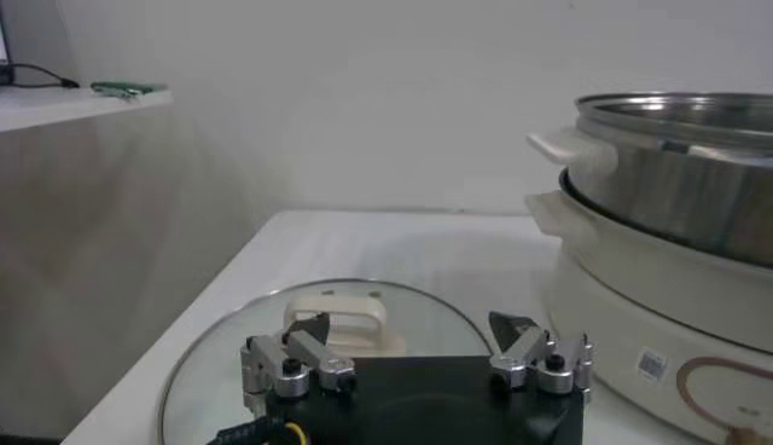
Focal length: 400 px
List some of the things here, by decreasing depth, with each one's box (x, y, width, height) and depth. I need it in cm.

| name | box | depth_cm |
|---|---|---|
| green object | [91, 81, 76, 19] | 47.5 |
| glass pot lid | [157, 279, 335, 166] | 32.7 |
| white electric cooker | [527, 191, 246, 253] | 26.3 |
| stainless steel steamer pot | [528, 93, 245, 174] | 23.1 |

